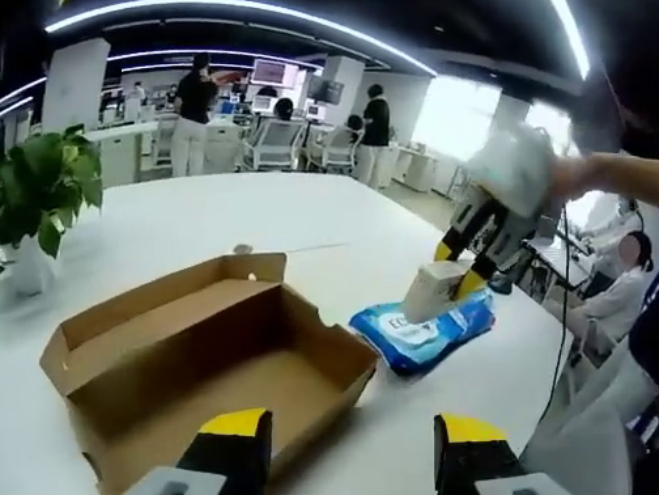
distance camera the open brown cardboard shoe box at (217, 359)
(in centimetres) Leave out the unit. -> 29.6
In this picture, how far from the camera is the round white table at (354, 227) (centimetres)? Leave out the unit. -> 77.7
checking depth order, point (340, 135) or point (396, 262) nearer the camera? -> point (396, 262)
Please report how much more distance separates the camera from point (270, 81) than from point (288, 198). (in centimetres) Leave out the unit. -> 188.5
